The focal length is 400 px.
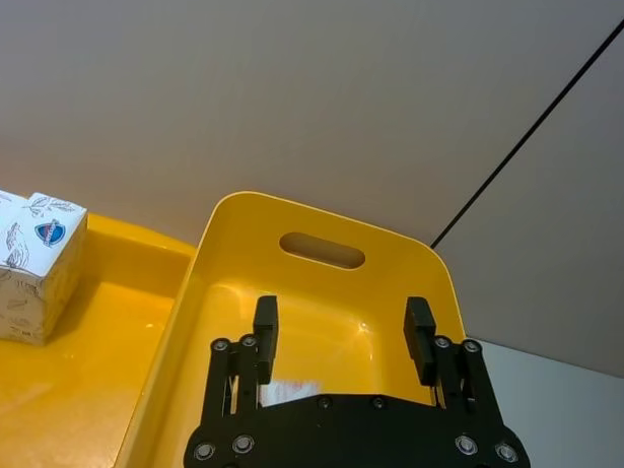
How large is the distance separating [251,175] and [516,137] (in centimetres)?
19.5

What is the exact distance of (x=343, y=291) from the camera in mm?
398

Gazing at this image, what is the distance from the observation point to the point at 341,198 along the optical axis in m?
0.326

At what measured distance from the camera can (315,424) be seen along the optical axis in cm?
11.4

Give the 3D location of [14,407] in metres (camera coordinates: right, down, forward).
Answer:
(-0.202, 0.118, 0.273)

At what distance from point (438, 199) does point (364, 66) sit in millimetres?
125

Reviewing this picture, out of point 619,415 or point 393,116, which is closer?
point 393,116

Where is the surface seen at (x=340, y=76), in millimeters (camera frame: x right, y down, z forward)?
(18, -100, 252)

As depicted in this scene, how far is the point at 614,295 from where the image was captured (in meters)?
0.384

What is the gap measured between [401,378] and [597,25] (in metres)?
0.296

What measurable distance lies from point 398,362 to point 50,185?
1.132ft

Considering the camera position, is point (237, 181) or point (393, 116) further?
point (237, 181)

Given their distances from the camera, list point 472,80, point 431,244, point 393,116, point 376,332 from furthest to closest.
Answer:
1. point 376,332
2. point 431,244
3. point 393,116
4. point 472,80

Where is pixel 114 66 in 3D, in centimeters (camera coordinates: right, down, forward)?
(-12.8, -10.9, 25.8)

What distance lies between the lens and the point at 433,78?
247 millimetres

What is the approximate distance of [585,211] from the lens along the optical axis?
0.312m

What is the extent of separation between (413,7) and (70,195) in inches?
12.17

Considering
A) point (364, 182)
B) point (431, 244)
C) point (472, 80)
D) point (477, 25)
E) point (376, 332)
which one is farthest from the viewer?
point (376, 332)

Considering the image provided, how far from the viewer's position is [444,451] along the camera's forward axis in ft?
0.349

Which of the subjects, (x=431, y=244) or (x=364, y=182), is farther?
(x=431, y=244)

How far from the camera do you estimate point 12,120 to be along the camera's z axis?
29.5 centimetres

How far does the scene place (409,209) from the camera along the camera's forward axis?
0.328 metres

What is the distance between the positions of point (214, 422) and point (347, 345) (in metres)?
0.293
